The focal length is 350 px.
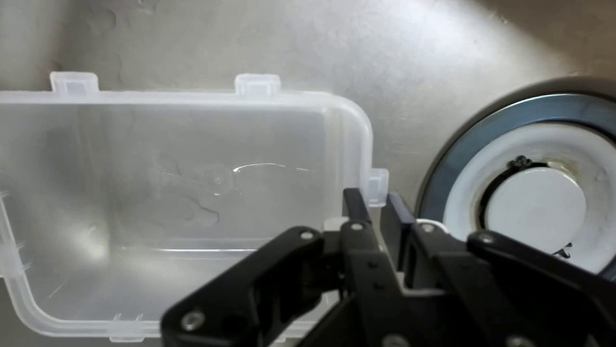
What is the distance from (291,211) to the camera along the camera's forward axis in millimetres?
253

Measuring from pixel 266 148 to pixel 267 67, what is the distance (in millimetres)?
52

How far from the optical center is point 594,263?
11.09 inches

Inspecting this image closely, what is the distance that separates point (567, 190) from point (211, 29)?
28.0cm

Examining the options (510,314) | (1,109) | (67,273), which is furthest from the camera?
(67,273)

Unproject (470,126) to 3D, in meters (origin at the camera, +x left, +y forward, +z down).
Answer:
(-0.110, 0.242, -0.034)

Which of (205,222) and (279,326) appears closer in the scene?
(279,326)

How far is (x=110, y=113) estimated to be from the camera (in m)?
0.23

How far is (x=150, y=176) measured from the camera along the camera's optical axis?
245 millimetres

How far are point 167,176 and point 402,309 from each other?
20.7 cm

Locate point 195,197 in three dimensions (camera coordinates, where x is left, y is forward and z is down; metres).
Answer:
(0.081, 0.250, 0.016)

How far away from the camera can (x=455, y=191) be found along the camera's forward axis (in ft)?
0.87

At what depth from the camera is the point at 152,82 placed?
0.23 m

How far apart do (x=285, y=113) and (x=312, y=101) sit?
0.065ft

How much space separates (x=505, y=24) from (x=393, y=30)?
6.7 centimetres

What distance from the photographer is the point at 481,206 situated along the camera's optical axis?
27.6 centimetres

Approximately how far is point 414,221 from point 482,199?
6.64 inches

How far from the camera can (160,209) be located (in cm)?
25.3

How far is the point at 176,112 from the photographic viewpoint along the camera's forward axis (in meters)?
0.23

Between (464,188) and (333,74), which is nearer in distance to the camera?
(333,74)

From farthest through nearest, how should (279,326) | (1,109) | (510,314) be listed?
(1,109)
(279,326)
(510,314)

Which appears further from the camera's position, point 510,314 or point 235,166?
point 235,166

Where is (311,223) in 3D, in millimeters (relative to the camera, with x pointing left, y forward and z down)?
(-1, 257, 35)
